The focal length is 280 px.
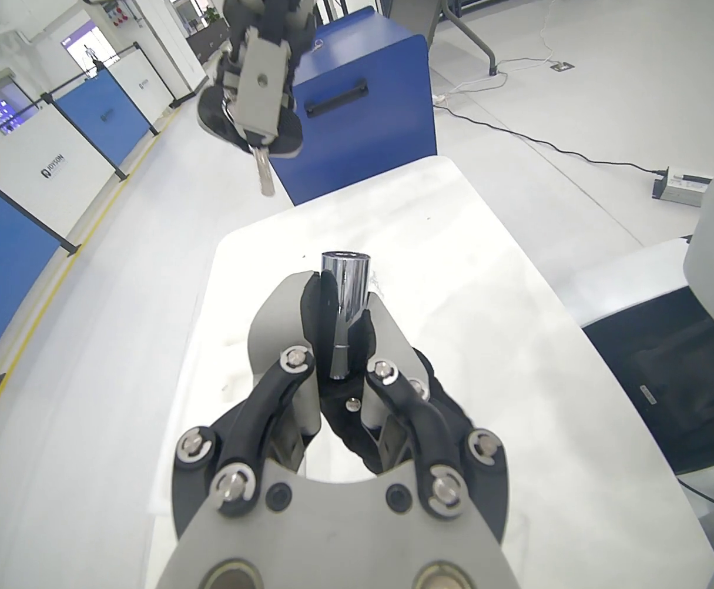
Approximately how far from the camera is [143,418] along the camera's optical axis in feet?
3.876

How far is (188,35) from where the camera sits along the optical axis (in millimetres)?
5251

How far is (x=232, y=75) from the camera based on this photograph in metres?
0.154

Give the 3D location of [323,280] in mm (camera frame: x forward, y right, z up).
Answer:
(115, -14, 6)

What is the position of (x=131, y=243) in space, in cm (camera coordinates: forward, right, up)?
(222.8, -190.2, 43.3)

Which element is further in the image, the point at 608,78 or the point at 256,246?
the point at 608,78

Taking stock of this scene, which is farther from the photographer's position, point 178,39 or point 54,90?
point 178,39

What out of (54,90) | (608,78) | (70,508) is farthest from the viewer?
(54,90)

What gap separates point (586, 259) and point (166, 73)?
21.970ft

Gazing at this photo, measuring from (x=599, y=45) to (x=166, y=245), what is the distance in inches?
137.18

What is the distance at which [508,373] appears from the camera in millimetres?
337

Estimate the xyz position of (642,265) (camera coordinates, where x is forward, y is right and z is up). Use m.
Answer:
(0.616, 0.635, 0.065)

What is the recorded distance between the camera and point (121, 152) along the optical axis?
3.496 metres

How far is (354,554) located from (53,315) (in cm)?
309.2

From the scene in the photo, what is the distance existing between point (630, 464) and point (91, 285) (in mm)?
2993

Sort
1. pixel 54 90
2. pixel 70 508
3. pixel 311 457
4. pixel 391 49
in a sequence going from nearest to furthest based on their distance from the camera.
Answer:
pixel 311 457, pixel 391 49, pixel 70 508, pixel 54 90

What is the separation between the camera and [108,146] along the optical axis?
10.775 feet

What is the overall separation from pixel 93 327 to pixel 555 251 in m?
2.633

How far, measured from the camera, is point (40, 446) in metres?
1.256

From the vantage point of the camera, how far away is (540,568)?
0.228 metres

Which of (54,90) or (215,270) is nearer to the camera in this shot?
(215,270)

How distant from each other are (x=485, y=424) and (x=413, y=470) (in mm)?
298

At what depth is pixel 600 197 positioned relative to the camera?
47.05 inches
